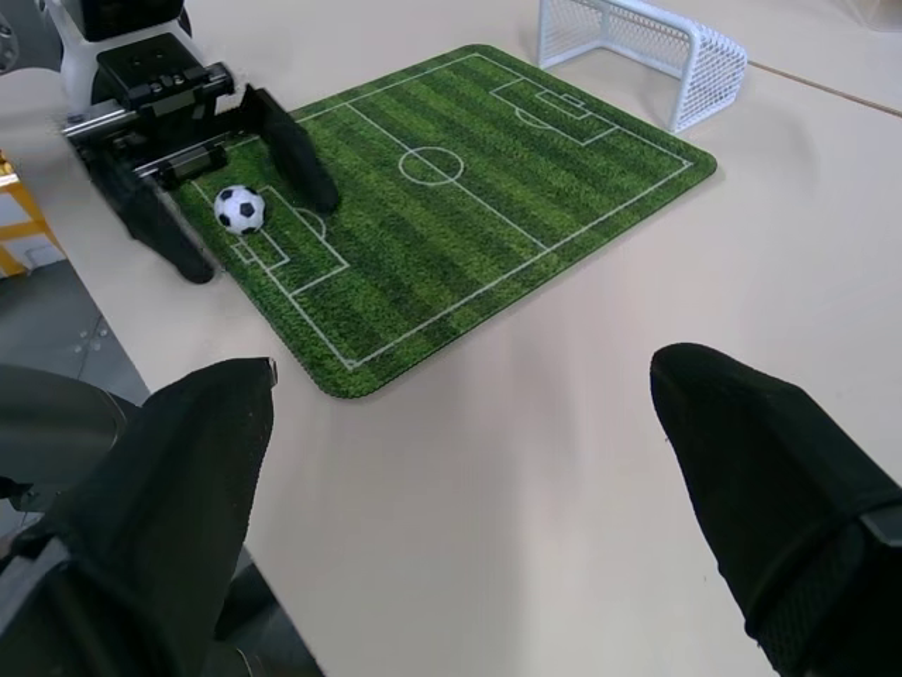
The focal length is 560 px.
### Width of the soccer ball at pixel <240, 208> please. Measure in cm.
about 2.2cm

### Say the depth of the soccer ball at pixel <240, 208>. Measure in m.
about 0.253m

